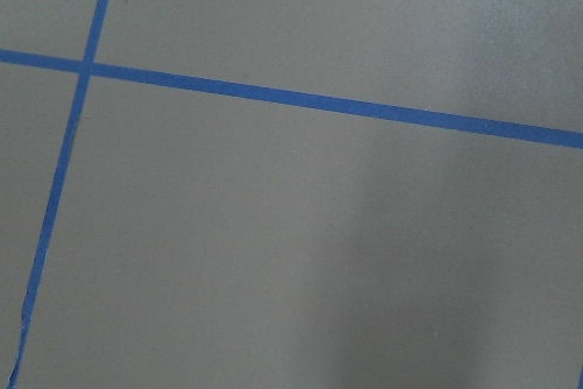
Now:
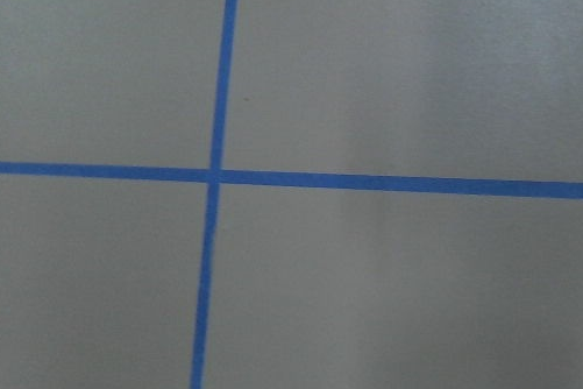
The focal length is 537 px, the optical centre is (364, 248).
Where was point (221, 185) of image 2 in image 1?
[91, 77]
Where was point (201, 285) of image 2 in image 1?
[59, 167]
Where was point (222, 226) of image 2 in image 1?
[86, 115]
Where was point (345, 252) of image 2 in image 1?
[191, 151]
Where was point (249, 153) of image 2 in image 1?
[120, 51]
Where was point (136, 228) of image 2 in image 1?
[7, 108]
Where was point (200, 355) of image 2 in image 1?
[48, 231]
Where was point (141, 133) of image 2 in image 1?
[25, 20]
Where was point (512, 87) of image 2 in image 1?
[356, 23]
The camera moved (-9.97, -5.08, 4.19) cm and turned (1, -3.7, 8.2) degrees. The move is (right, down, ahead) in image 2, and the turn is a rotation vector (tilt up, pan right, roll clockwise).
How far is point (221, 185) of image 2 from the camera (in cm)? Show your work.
Same point in image 1: (91, 77)
Lens distortion: small
Without the rotation = (91, 77) rotated by (-1, 3.7, -8.2) degrees = (114, 129)
Parallax in x = 114 − 221 = -107 px
Pixels from centre = 114 − 364 = -250 px
Depth = (focal length × move right − pixels from centre × move ahead) ÷ parallax = (537 × (-9.97) − (-250) × 4.19) ÷ (-107) = (-5353.89 − (-1047.5)) ÷ (-107) = -4306.39 ÷ (-107) = 40.2 cm
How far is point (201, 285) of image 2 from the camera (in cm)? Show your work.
Same point in image 1: (59, 167)
Lens distortion: small
Without the rotation = (59, 167) rotated by (-1, 3.7, -8.2) degrees = (96, 219)
Parallax in x = 96 − 201 = -105 px
Pixels from centre = 96 − 364 = -268 px
Depth = (focal length × move right − pixels from centre × move ahead) ÷ parallax = (537 × (-9.97) − (-268) × 4.19) ÷ (-105) = (-5353.89 − (-1122.92)) ÷ (-105) = -4230.97 ÷ (-105) = 40.3 cm
